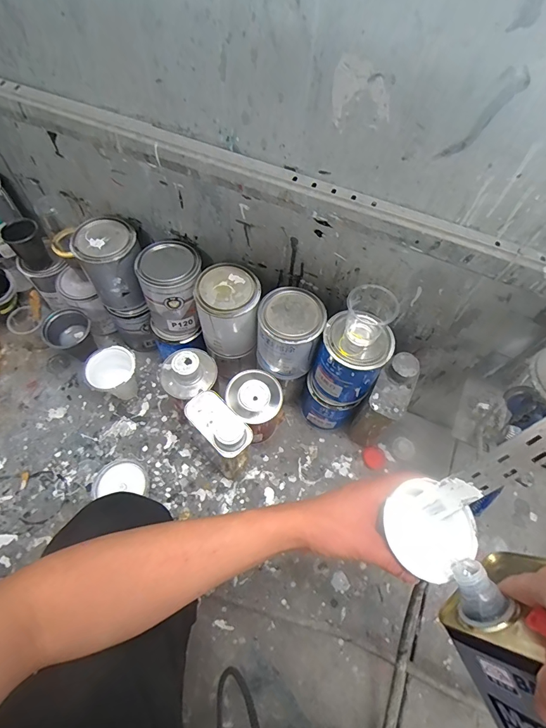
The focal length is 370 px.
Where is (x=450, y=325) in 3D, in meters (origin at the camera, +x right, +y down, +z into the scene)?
(0.267, -0.059, 0.565)

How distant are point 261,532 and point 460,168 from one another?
0.412 meters

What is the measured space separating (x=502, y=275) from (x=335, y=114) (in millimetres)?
255

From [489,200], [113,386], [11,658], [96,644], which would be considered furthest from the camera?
[113,386]

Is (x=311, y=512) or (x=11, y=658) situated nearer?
(x=11, y=658)

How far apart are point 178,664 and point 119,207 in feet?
2.209

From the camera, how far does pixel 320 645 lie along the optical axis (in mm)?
611

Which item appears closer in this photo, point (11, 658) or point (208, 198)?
point (11, 658)

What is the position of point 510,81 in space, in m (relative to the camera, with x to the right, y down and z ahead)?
(0.200, -0.237, 0.315)

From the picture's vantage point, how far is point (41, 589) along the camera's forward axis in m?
0.283

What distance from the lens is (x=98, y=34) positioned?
0.432 m

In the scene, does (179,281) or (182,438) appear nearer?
(179,281)

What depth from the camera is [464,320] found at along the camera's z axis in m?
0.547

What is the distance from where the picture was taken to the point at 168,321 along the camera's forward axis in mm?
681

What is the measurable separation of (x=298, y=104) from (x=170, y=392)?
0.469 m

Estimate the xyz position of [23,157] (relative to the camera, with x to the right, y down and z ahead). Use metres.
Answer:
(-0.440, -0.363, 0.660)

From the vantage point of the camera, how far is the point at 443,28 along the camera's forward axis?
30.6cm

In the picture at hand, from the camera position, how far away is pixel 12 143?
64.3 cm

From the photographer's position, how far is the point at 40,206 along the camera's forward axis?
659 mm

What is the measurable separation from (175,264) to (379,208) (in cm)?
37.9

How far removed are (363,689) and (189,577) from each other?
47.0cm

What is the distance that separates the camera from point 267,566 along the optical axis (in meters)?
0.665

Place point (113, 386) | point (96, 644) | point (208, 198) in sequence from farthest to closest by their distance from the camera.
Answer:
point (113, 386)
point (208, 198)
point (96, 644)
